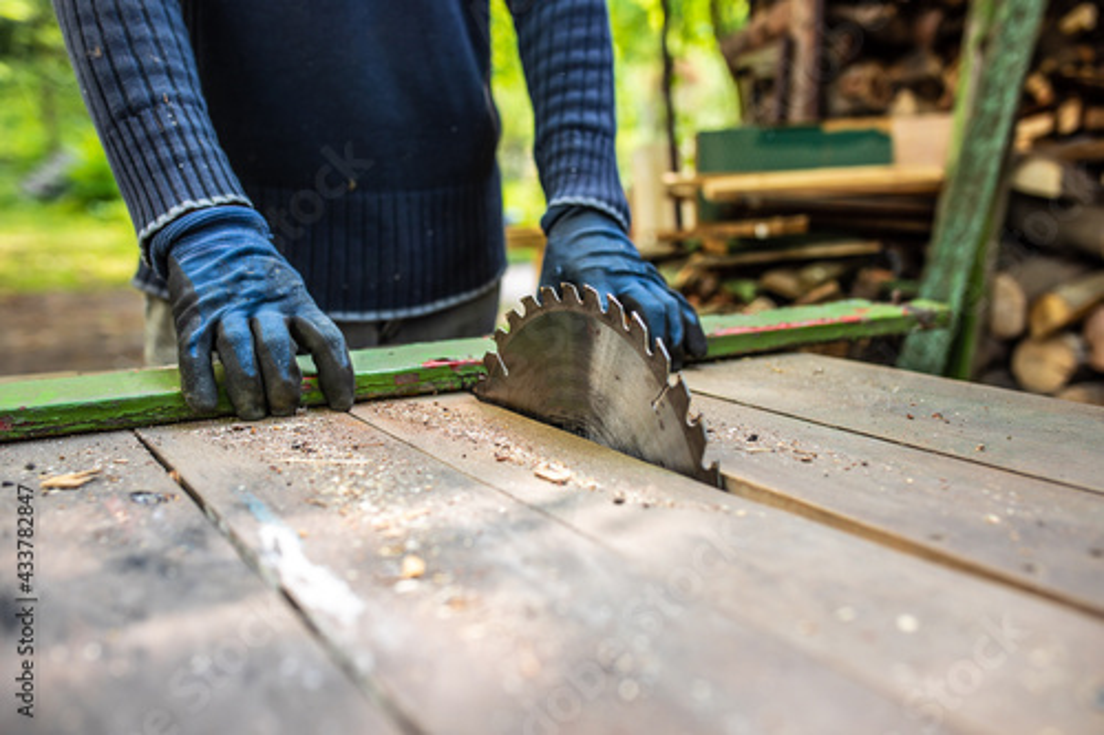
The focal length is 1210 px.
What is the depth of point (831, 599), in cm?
63.6
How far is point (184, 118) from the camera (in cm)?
102.8
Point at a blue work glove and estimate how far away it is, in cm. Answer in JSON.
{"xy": [246, 316], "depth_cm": 94.9}
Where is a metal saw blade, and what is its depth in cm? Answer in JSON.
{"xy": [595, 380], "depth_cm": 87.5}
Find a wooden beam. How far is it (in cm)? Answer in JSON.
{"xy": [824, 182], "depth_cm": 226.6}
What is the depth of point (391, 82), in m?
1.26
